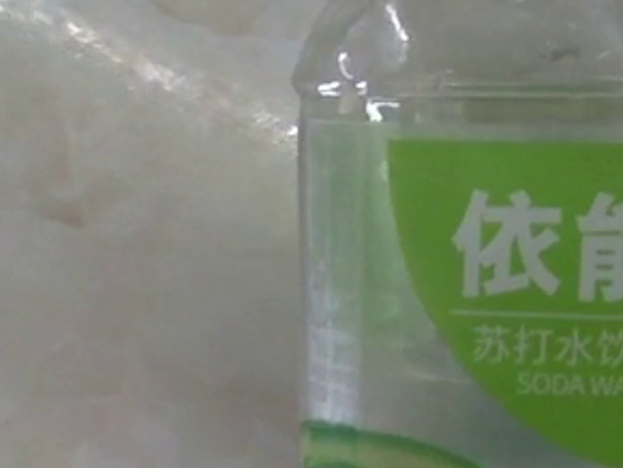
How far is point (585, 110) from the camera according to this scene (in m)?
0.093

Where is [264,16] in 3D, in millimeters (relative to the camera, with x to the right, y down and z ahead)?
(-8, -38, 153)

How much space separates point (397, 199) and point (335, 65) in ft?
0.061

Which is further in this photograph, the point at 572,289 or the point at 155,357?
the point at 155,357

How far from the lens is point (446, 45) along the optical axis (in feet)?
0.322

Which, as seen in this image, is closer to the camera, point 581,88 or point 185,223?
point 581,88

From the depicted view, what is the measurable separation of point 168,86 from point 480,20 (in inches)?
3.00

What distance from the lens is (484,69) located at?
96 millimetres

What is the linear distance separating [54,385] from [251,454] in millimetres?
42

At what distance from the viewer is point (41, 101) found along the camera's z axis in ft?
0.535

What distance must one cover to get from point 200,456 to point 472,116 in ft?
0.333

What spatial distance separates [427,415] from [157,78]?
8.7cm

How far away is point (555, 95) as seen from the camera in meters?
0.094

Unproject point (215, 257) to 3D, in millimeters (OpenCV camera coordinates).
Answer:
(-18, 5, 162)

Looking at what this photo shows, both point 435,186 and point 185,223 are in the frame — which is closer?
point 435,186

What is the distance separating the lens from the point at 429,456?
10.2 centimetres

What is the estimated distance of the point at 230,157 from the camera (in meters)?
0.158

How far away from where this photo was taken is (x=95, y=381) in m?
0.171

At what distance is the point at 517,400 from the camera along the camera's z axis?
0.099m

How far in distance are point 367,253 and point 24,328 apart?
0.315 ft

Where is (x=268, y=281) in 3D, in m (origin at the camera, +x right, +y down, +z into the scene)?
(-0.008, 0.009, 0.161)
